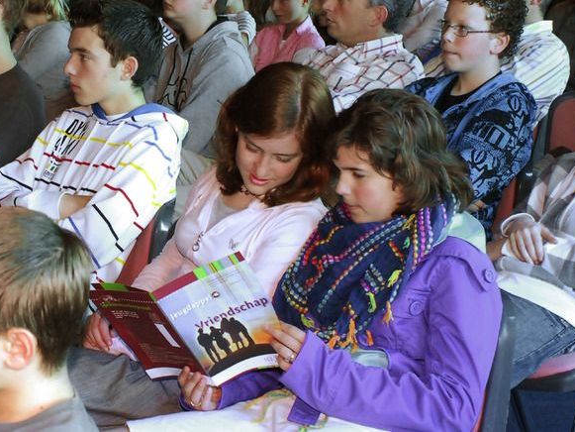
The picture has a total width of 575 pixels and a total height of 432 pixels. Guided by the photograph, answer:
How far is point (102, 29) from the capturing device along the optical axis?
2436mm

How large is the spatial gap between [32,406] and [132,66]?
1371 millimetres

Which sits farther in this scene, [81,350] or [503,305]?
[81,350]

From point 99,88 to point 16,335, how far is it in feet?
4.16

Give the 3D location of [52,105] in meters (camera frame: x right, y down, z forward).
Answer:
(-1.02, -0.48, 3.67)

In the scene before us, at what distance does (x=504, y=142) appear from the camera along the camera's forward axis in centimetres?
240

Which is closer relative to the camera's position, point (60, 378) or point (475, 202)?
point (60, 378)

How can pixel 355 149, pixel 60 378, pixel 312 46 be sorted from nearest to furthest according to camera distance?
pixel 60 378
pixel 355 149
pixel 312 46

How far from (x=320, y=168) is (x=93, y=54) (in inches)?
35.7

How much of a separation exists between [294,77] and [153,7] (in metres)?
2.22

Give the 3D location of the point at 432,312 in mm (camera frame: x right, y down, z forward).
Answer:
(263, 174, 1531)

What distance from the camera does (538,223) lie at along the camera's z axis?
89.4 inches

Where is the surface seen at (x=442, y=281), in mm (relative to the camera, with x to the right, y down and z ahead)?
(281, 119, 1531)

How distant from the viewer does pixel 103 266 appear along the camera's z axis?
219 centimetres

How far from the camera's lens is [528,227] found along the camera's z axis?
2199 mm

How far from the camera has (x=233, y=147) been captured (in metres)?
2.04

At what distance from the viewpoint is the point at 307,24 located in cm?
389

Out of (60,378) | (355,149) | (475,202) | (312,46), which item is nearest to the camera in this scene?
(60,378)

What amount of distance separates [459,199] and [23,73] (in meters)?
1.79

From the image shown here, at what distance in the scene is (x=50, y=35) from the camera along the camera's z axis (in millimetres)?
3834

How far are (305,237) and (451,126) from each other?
0.87 metres

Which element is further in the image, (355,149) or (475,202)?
(475,202)

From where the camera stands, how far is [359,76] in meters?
3.10
